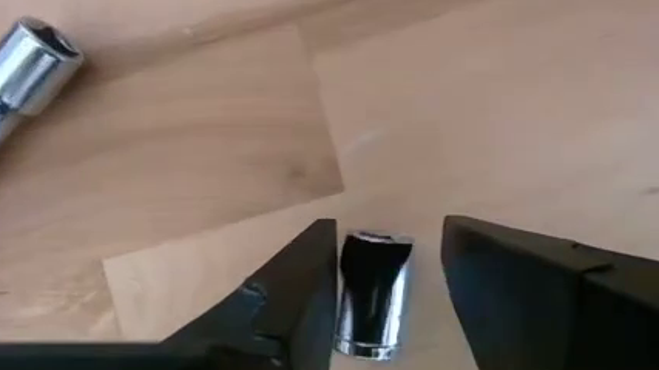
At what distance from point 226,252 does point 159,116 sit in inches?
1.52

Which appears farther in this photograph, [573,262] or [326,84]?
[326,84]

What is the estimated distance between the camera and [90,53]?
0.131 meters

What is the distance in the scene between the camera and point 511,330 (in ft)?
0.238

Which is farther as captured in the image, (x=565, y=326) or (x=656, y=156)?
(x=656, y=156)

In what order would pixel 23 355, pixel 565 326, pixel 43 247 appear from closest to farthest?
pixel 23 355, pixel 565 326, pixel 43 247

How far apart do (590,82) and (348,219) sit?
0.066 m

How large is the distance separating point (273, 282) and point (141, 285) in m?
0.069

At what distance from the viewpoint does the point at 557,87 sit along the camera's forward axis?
0.115 m

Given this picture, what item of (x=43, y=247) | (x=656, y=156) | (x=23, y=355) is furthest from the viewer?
(x=43, y=247)

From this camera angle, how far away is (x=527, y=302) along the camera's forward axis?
7.0 centimetres

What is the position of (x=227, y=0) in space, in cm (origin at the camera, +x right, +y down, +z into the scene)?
(-2.6, -4.7, 12.5)

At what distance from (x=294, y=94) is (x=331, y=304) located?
2.16 inches

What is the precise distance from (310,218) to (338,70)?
0.037 meters

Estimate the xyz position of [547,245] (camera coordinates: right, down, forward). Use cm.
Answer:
(3.6, 1.0, 8.2)

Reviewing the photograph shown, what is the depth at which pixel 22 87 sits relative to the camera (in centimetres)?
12.2

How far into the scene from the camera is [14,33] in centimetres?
11.9

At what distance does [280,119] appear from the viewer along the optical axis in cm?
12.4

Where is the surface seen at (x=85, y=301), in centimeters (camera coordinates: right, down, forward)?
(-6.3, 3.0, 13.2)

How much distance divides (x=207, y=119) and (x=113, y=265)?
45mm

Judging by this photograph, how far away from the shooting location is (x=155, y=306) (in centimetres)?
13.0

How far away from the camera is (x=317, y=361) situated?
8.1 cm

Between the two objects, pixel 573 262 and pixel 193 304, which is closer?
pixel 573 262
